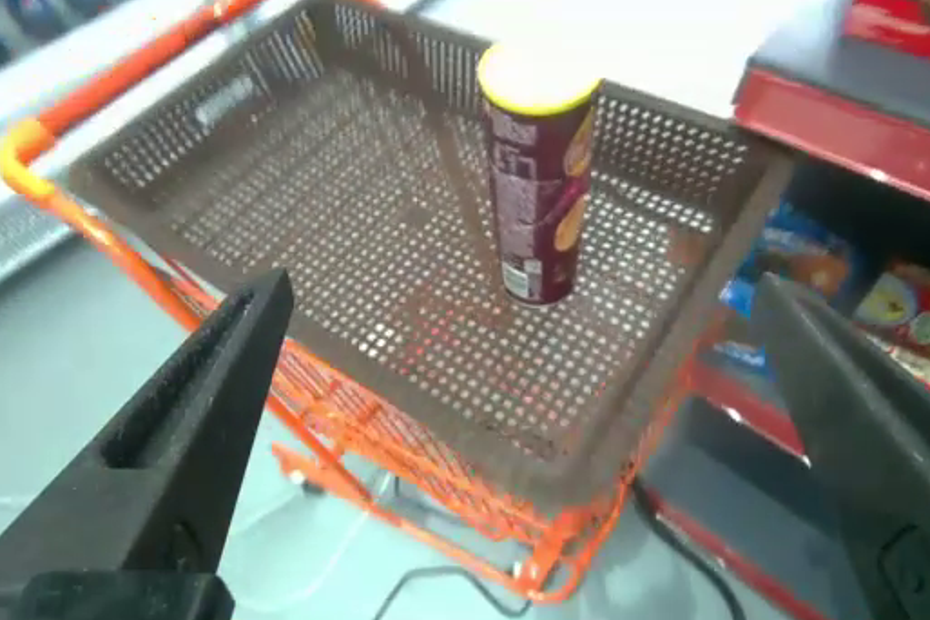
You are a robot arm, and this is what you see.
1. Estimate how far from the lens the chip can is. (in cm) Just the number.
36.0
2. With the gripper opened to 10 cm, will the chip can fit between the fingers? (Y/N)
Y.
